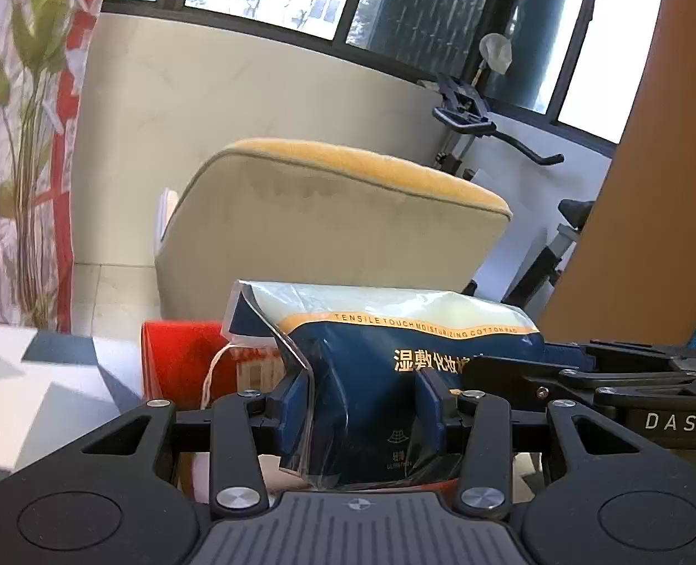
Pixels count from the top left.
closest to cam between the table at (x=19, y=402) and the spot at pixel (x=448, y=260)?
table at (x=19, y=402)

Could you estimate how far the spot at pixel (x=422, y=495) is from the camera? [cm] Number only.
6.0

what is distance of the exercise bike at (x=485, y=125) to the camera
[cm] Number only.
113.3

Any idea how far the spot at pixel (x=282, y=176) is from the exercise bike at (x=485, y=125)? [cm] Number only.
95.1

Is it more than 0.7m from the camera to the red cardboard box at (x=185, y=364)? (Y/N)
N

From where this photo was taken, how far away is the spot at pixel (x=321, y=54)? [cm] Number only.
150.6

